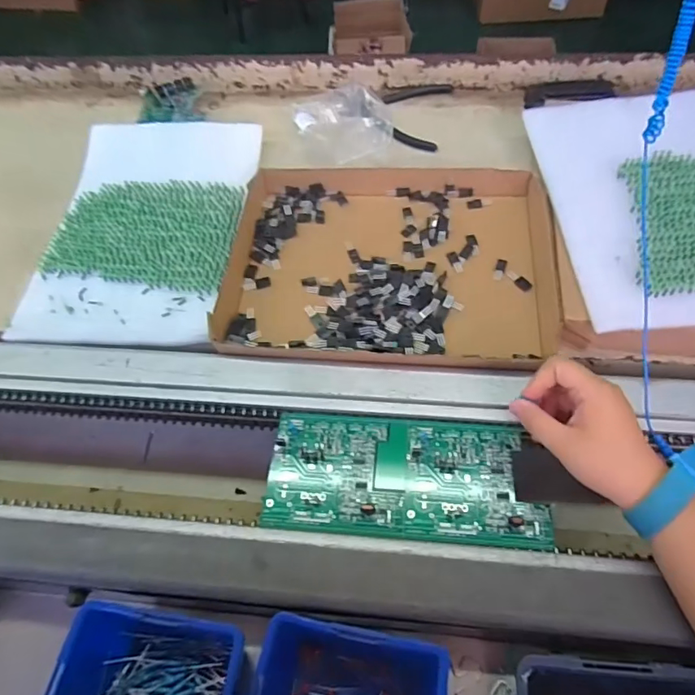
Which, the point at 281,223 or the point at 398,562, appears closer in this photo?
the point at 398,562

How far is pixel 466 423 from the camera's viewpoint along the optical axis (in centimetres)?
41.7

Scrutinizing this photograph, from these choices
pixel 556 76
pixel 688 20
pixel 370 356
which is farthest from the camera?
pixel 556 76

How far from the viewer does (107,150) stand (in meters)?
0.615

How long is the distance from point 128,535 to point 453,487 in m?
0.248

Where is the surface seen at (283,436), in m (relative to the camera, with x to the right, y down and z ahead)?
(-0.054, 0.075, 0.420)

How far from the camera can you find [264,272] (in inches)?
20.54

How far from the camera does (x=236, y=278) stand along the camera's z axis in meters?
0.517

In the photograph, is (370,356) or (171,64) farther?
(171,64)

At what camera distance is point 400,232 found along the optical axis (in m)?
0.530

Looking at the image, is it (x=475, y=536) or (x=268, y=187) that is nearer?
(x=475, y=536)

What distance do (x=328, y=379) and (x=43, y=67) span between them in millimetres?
649

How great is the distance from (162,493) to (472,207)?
1.504 feet

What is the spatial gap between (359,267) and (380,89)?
0.305 meters

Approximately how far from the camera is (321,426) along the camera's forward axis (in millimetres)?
424

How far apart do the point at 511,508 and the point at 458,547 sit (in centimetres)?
5.2

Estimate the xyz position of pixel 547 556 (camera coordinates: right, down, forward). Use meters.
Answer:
(0.143, 0.149, 0.347)

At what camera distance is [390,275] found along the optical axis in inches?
19.58

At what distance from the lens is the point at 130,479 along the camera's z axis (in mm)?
549

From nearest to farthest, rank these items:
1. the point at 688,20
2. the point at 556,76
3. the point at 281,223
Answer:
the point at 688,20 → the point at 281,223 → the point at 556,76

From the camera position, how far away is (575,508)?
1.615 ft

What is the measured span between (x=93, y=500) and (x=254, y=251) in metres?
0.304

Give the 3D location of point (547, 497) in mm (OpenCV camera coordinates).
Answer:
(212, 159, 514)
